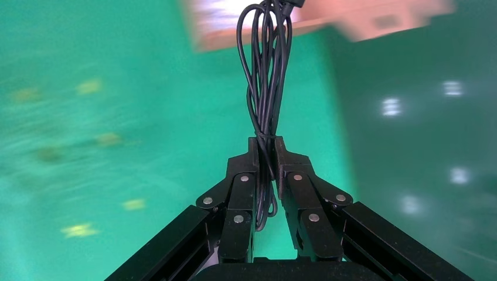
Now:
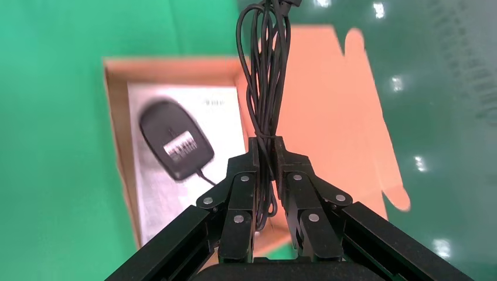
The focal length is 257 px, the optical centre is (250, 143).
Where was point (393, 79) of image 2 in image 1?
out of view
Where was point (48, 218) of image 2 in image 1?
out of view
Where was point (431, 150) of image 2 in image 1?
out of view
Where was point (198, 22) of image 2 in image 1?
out of view
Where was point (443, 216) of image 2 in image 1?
out of view
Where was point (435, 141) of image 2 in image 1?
out of view
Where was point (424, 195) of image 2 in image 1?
out of view
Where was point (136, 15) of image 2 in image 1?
out of view
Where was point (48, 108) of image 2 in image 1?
out of view
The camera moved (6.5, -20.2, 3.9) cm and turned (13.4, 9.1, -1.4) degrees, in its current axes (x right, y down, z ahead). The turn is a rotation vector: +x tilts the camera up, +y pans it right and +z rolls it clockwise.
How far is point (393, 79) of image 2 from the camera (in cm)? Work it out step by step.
Match in image 1: out of view, so can't triangulate
Depth by eye ≈ 51.2 cm
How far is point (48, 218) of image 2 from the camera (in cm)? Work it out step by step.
Match in image 1: out of view, so can't triangulate
Depth by eye ≈ 24.5 cm
